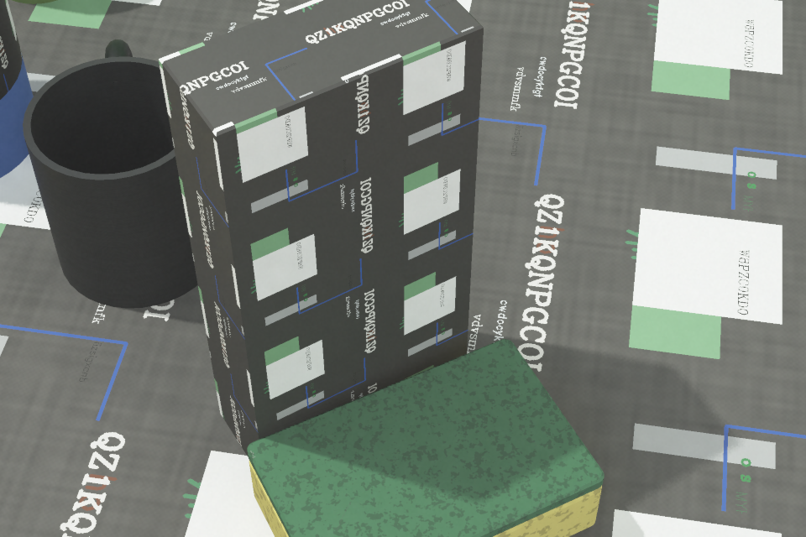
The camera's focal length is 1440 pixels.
What's the distance to the mug at <117, 214> from the camera position (inches)? No need to be exact. Format: JSON
=> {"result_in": 22}
What distance separates the spot at <177, 506> from the camera (inches)? No need to be exact. Format: JSON
=> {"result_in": 21}
Estimate the camera's range to the spot at <436, 426>. (Unit: inches) No need to be exact. Format: JSON
=> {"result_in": 20}
Find the depth of the box at <328, 200>. (Unit: inches) No need to be exact. Format: JSON
=> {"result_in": 18}
